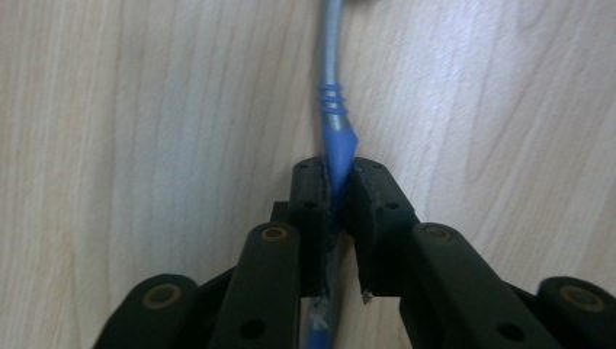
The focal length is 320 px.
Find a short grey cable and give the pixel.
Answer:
[330, 66]

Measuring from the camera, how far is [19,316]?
0.399ft

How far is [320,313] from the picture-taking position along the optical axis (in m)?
0.093

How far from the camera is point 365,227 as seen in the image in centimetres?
8.0

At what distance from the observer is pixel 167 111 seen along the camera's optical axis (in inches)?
4.19

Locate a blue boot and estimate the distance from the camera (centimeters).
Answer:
(339, 137), 8.8 centimeters

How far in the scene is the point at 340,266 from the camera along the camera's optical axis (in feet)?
0.327

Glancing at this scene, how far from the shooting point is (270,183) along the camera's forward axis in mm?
109

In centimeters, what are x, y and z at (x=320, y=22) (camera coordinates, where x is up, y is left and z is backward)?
(4.9, -0.4, -10.0)

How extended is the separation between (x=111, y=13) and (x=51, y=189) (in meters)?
0.065

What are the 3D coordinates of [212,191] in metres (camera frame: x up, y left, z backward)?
(-0.006, 0.033, -0.110)

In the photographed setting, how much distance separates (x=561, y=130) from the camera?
4.03 inches

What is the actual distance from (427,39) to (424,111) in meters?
0.022

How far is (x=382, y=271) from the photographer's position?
7.7 cm

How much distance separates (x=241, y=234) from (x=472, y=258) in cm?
7.5
